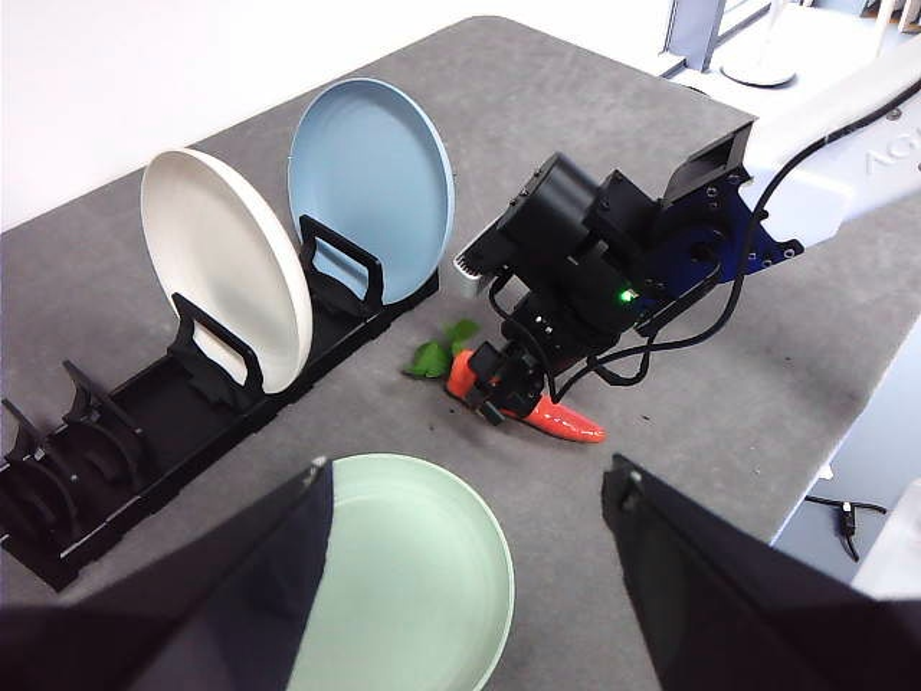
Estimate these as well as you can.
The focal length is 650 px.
Operator: Let me know the depth of the green plate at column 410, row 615. No need to be exact. Reply in plain English.
Robot: The green plate has a depth from the camera of 44cm.
Operator: What lateral and vertical jog brings the TCP onto the line toward the green plate? No need to be exact. Reply in plain English.
Robot: Aligning the claw with the green plate in the tool frame takes 4cm left and 25cm down.
